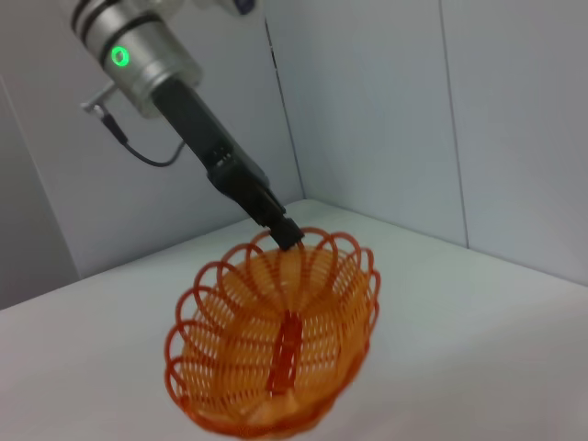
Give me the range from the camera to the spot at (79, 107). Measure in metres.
0.835
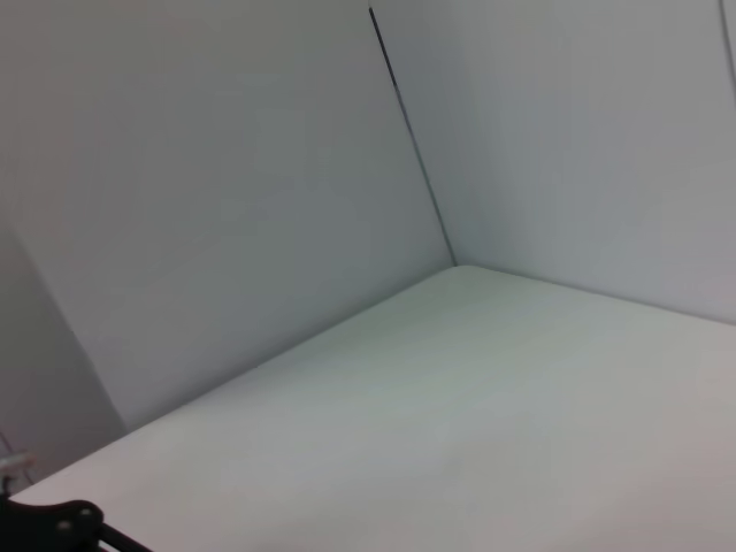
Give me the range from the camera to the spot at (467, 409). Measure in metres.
0.515
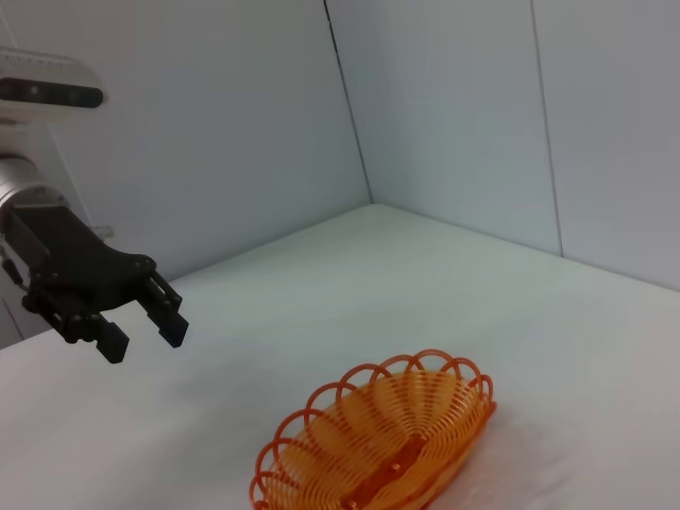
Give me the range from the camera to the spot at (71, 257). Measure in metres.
0.451
